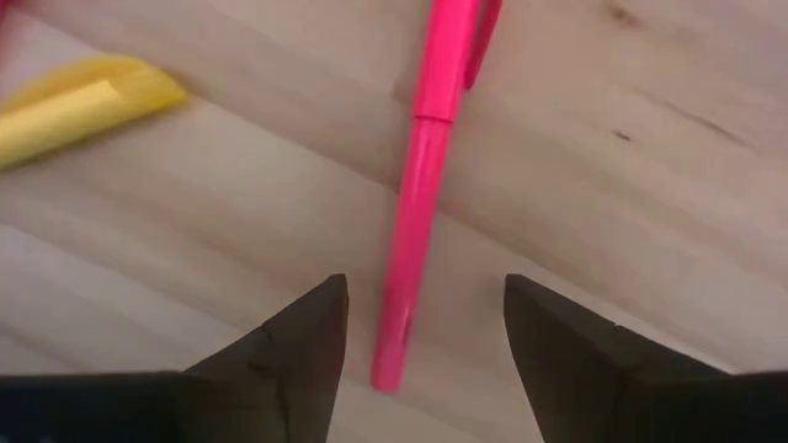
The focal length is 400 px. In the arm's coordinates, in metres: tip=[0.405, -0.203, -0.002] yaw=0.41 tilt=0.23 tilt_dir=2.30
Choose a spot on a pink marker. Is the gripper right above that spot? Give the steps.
Pink marker: at (421, 185)
Spot straight below the gripper: (427, 286)
Offset right in the image ≈ -0.002 m
Offset up in the image ≈ 0.029 m
Image right, in the arm's axes = (cos(yaw), sin(yaw)) = (cos(0.41), sin(0.41)) = (0.917, 0.399)
Image up, in the arm's axes = (-sin(yaw), cos(yaw)) = (-0.399, 0.917)
Move = offset right × image right + offset up × image up = -0.002 × (0.917, 0.399) + 0.029 × (-0.399, 0.917) = (-0.013, 0.026) m
Goal = tip + move = (0.405, -0.203) + (-0.013, 0.026) = (0.392, -0.177) m
Distance to move = √((-0.013)² + 0.026²) = 0.029 m
Lined up (within 0.02 m)? 0.029 ≥ 0.02, so no
